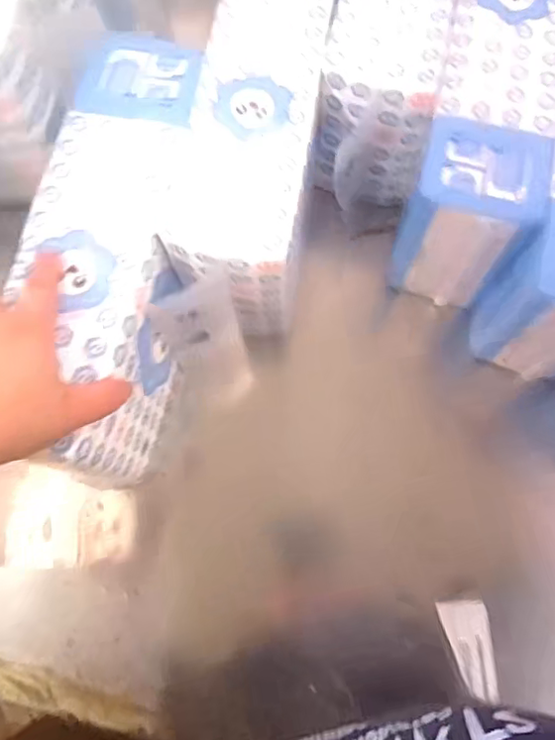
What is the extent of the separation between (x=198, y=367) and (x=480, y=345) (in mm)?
260

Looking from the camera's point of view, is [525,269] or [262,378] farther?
[262,378]

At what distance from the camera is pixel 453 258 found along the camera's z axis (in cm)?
43.3

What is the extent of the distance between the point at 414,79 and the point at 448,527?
0.514 metres

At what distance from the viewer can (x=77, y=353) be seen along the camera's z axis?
35.7cm

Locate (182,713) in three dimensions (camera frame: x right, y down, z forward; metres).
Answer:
(-0.070, 0.257, 0.447)

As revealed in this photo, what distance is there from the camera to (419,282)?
492mm

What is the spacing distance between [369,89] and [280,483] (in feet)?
1.622

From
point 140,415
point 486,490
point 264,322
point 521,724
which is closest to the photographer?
point 521,724

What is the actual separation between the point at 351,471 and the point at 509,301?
14.74 inches

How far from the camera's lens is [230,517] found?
731mm

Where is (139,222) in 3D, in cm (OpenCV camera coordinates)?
(-9.3, -10.1, 38.0)

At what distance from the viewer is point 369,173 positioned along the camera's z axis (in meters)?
0.501

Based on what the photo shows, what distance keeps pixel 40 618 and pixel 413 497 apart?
0.447m

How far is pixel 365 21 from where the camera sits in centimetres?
41.9

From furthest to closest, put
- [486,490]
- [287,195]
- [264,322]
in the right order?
[486,490] > [264,322] > [287,195]

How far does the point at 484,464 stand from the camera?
25.81 inches

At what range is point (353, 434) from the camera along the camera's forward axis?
2.367 feet

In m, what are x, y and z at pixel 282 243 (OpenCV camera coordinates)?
(0.004, -0.087, 0.377)

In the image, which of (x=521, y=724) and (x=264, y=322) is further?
(x=264, y=322)

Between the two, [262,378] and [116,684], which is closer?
[116,684]

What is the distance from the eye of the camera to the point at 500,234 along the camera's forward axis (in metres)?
0.389

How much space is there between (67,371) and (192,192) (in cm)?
14.7
